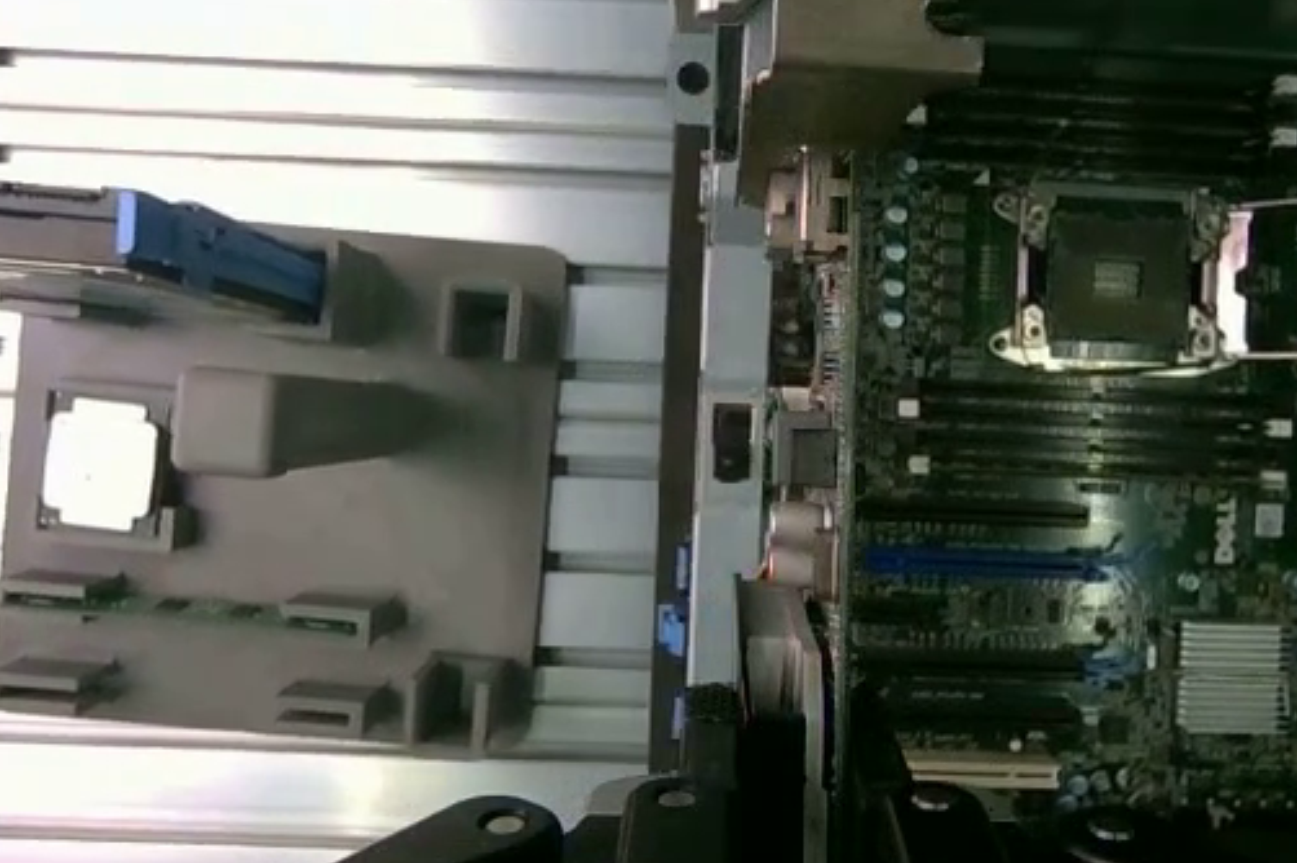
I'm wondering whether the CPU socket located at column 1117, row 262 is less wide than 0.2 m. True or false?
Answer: True.
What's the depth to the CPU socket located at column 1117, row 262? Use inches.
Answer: Approximately 16.1 in.
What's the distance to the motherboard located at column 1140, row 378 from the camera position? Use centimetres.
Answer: Close to 40.9 cm.
